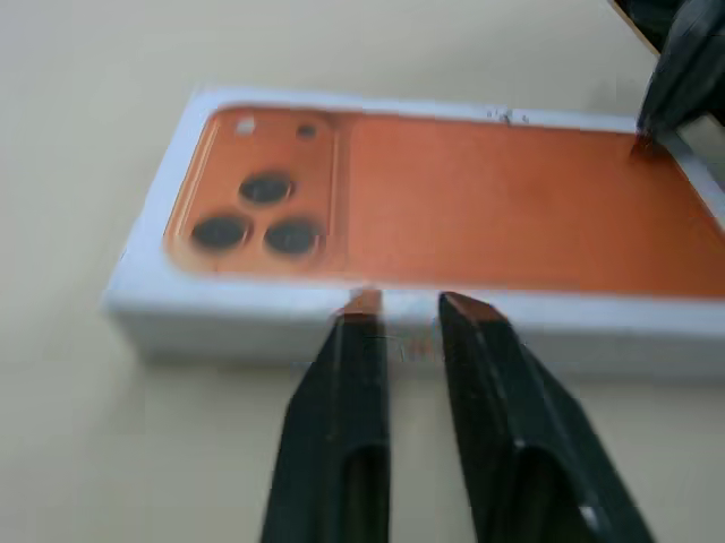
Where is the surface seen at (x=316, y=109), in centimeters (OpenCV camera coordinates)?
(-1.5, -5.4, 14.6)

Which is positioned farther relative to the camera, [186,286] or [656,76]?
[656,76]

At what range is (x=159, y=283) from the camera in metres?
0.104

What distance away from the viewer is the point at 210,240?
0.371 ft

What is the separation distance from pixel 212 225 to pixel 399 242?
0.049m

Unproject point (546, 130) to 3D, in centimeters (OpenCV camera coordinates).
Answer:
(6.2, -4.8, 14.9)

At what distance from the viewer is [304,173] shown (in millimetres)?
129

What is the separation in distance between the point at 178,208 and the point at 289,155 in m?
0.035

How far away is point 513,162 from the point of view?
0.137m

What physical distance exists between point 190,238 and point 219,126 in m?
0.045

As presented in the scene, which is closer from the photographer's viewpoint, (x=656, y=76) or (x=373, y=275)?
(x=373, y=275)

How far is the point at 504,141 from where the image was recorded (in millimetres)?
143

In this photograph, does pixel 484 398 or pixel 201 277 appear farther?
pixel 201 277

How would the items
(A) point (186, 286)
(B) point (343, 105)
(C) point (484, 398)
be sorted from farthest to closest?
(B) point (343, 105) → (A) point (186, 286) → (C) point (484, 398)

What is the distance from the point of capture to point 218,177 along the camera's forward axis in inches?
4.95

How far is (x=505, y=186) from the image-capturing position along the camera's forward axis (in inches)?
5.15

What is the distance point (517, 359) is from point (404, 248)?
0.170 feet

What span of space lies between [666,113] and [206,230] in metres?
0.154

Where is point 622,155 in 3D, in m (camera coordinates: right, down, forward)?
(0.085, -0.039, 0.145)

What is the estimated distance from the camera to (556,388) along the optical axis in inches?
2.61

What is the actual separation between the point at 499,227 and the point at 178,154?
0.095m

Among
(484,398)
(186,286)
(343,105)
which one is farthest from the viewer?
(343,105)

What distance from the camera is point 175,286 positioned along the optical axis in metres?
0.104
